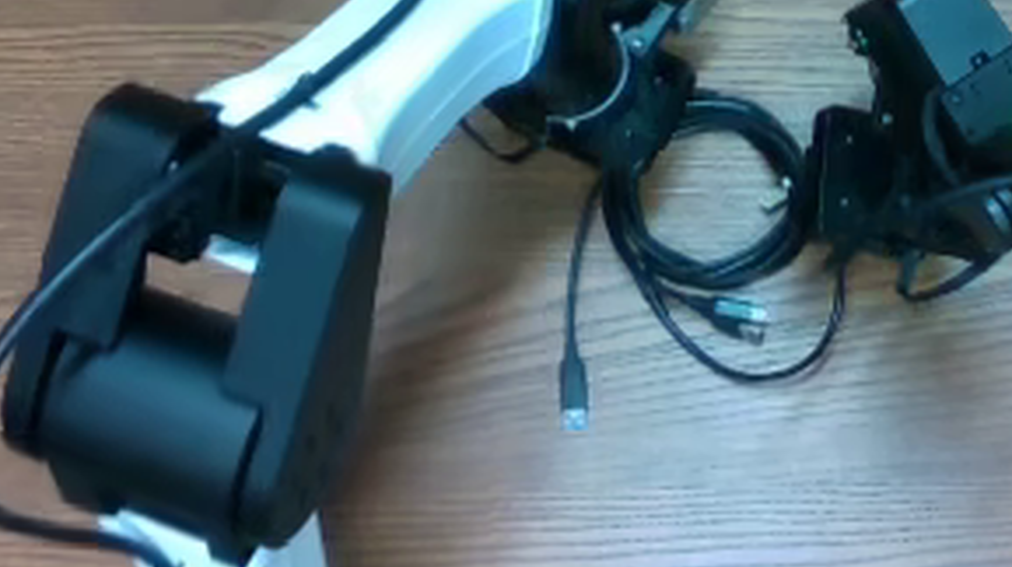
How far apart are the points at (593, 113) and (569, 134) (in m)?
0.03
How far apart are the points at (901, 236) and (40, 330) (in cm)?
42.2
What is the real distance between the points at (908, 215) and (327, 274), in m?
0.36
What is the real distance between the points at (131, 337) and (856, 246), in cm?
38.8
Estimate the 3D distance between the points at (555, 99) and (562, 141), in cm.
5.1
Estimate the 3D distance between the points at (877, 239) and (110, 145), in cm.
41.1
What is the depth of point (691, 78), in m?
0.82
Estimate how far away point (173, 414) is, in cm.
47.8
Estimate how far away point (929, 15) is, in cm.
68.8
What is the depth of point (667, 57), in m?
0.83
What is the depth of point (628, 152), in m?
0.81
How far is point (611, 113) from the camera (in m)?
0.81
